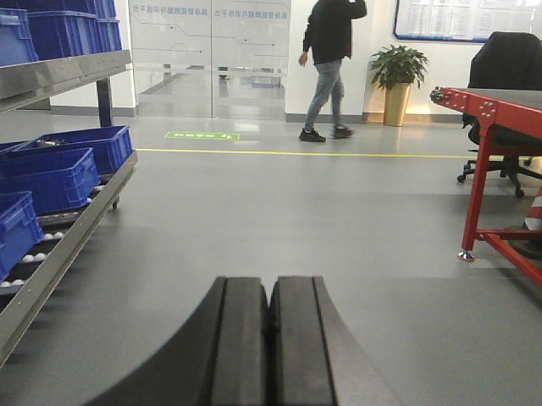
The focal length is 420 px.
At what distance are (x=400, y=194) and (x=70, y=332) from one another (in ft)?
7.195

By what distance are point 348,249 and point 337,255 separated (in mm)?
92

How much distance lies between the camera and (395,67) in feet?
15.846

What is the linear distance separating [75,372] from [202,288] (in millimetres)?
571

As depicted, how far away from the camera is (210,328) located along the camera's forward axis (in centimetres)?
9.2

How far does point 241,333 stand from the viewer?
0.298ft

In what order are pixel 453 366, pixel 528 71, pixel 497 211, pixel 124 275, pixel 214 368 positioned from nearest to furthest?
pixel 214 368 → pixel 453 366 → pixel 124 275 → pixel 497 211 → pixel 528 71

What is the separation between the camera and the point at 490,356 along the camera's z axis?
4.653 ft

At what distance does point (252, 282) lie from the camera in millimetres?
130

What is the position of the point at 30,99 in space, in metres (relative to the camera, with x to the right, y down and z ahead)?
(-0.635, -0.232, 1.130)

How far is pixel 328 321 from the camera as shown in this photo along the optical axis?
0.097 metres

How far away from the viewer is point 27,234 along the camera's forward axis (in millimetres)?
1287

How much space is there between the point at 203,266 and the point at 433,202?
1.651m

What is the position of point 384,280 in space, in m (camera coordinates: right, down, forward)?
(0.533, 0.426, 1.837)

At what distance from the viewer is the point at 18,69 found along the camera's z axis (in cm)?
105.1

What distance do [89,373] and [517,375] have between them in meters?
1.361

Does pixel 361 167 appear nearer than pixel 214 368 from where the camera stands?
No

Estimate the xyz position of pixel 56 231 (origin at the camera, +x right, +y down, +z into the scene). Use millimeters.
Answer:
(-729, 166, 1458)

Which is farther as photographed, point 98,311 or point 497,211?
point 497,211

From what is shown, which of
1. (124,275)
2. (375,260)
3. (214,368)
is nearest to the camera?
(214,368)

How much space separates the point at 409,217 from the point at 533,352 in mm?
1116

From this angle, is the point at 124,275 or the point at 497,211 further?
the point at 497,211

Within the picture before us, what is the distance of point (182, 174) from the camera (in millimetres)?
3088
